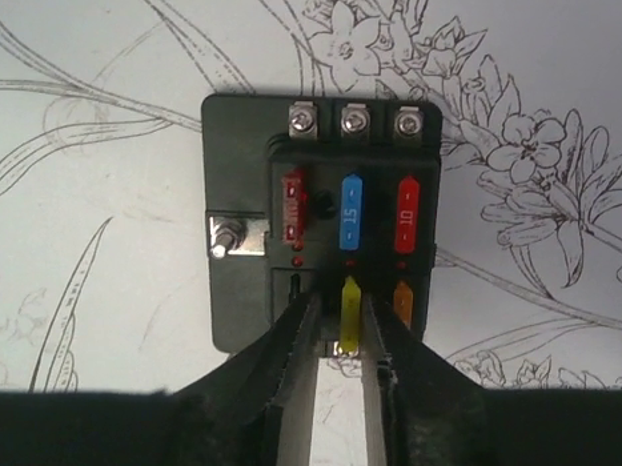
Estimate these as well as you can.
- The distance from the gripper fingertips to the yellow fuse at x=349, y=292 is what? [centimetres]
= 0.9
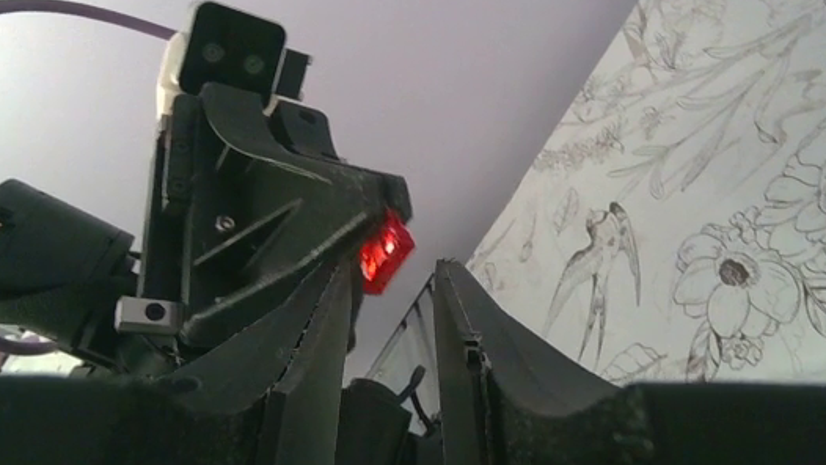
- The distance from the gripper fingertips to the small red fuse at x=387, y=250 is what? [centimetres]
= 0.7
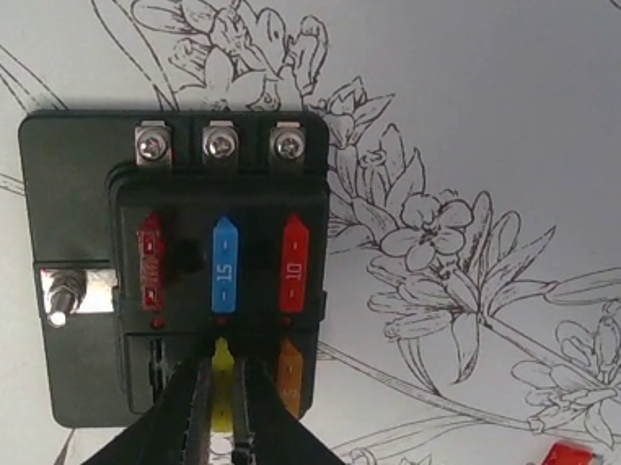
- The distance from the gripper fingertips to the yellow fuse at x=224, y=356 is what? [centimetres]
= 0.7
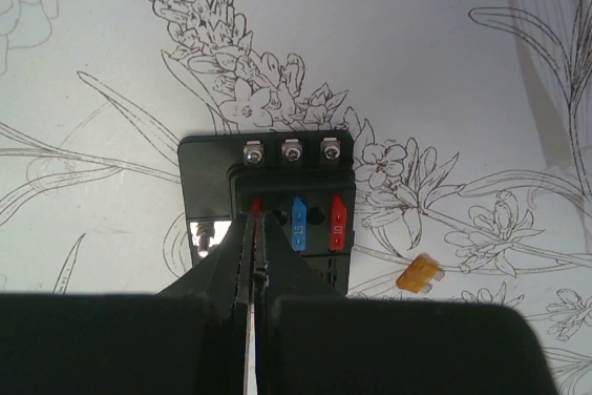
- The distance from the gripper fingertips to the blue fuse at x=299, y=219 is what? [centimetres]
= 2.4
